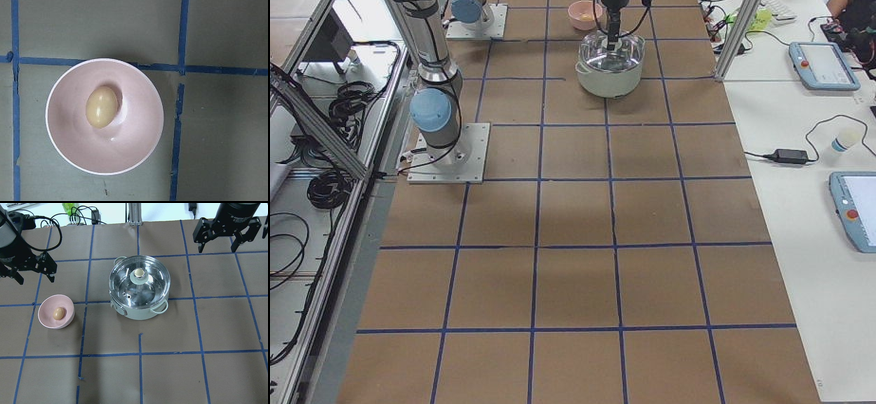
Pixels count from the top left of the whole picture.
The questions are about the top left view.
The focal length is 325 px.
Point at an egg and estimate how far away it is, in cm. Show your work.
Location: (101, 106)
Opposite edges: (88, 120), (115, 93)
Size in the image = √((115 − 88)² + (120 − 93)²) = 38 px
True size ≈ 5.1 cm
Distance from the camera = focal length × true size ÷ size in the image = 325 × 5.1 ÷ 38 = 43.6 cm
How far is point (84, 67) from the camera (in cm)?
40.2
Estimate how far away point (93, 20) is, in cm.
45.3
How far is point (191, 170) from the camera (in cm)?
48.5
